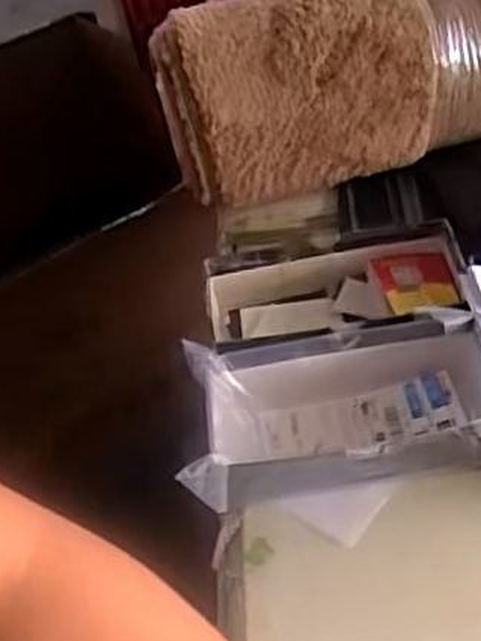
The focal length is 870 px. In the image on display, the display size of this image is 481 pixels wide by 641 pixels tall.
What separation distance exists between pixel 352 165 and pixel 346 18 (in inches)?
5.24

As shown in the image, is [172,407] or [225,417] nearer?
[225,417]

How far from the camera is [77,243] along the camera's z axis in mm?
1419

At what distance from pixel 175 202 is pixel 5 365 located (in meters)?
0.439

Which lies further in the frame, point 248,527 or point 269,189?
point 269,189

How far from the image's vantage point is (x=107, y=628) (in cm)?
38.5

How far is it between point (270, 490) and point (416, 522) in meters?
0.113

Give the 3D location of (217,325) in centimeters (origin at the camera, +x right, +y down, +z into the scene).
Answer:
(-2.0, 0.5, 82.9)

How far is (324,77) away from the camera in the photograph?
32.32 inches

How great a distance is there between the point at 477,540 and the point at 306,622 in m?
0.138

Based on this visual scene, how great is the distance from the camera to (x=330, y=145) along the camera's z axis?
0.849 meters

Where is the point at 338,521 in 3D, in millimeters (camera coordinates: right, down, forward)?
(73, 151, 644)

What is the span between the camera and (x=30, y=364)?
1517 mm

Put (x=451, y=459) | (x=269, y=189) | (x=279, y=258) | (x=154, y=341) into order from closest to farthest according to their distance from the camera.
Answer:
(x=451, y=459) → (x=279, y=258) → (x=269, y=189) → (x=154, y=341)

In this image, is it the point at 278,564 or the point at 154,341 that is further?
the point at 154,341

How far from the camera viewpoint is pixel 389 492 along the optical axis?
64.7 centimetres

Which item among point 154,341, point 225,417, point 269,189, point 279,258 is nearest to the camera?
point 225,417

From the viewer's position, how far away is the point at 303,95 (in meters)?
0.816

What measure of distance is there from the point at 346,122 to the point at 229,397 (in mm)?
303

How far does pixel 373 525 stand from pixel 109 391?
2.923ft

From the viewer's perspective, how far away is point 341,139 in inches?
33.40

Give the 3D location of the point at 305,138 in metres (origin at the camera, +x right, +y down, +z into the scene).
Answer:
(0.062, -0.169, 0.839)

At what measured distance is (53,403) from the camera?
4.963 ft
